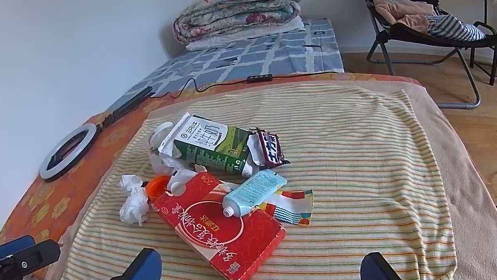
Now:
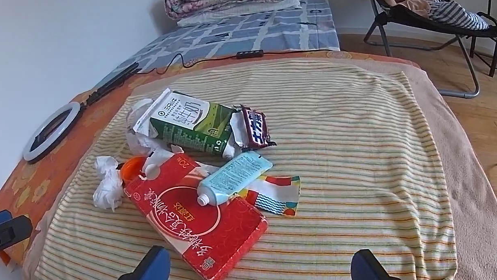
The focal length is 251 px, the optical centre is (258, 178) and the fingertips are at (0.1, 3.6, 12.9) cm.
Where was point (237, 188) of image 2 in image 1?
[258, 202]
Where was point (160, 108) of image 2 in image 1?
[182, 131]
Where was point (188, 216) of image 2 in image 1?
[214, 227]
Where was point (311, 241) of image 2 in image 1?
[324, 246]
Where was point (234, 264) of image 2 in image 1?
[257, 268]
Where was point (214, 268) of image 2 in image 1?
[239, 271]
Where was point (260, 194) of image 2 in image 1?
[277, 207]
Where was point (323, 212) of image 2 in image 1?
[334, 220]
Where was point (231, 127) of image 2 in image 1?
[248, 148]
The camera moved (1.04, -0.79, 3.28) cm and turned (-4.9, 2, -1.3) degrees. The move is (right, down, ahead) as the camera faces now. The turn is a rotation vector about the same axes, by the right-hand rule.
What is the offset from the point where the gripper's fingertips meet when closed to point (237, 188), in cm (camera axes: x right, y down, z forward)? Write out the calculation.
In image 1: (258, 202)
Lens distortion: small
With the camera's turn undone = (258, 202) rotated by (4.9, -2, 1.3) degrees = (249, 180)
Shift in x = 249 - 237 = 12 px
Pixels from centre = 249 - 258 = -9 px
Depth = (focal length × move right - pixels from centre × move ahead) / shift = (251 × 1.04 - (-9) × 3.28) / 12 = (261.04 - (-29.52)) / 12 = 290.56 / 12 = 24.2 cm
Right of the camera = (x - centre x) × depth / focal length = (237 - 258) × 24.2 / 251 = -2.0 cm
Down from the camera = (y - centre y) × depth / focal length = (188 - 178) × 24.2 / 251 = 1.0 cm
Offset = (right, down, depth) - fingertips = (-2.0, 1.0, 24.2) - (0.1, 3.6, 12.9) = (-2.1, -2.6, 11.3) cm
Between the fingers? no
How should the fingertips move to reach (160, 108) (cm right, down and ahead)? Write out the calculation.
In image 1: (182, 131)
Lens distortion: too large to triangulate
Depth by eye ≈ 30.8 cm
Right of the camera ≈ -13.0 cm
Down from the camera ≈ -9.4 cm
Offset = (right, down, depth) - fingertips = (-13.0, -9.4, 30.8) - (0.1, 3.6, 12.9) = (-13.1, -13.0, 17.9) cm
Between the fingers? no
